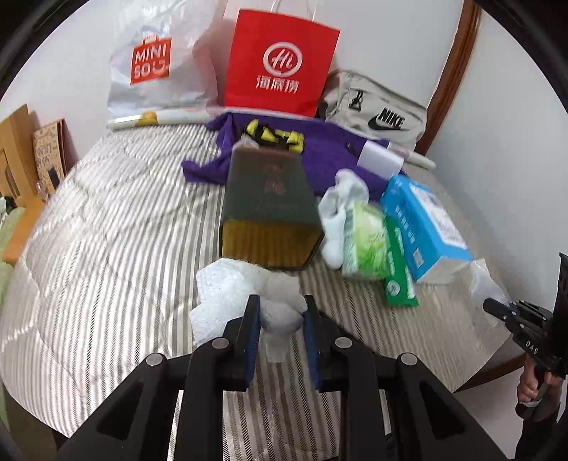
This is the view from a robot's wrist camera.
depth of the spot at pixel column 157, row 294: 16.1 cm
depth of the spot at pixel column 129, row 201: 21.5 cm
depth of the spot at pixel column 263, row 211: 15.7 cm
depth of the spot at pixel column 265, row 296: 11.4 cm
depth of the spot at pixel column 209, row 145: 32.6 cm
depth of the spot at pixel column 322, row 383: 6.2 cm
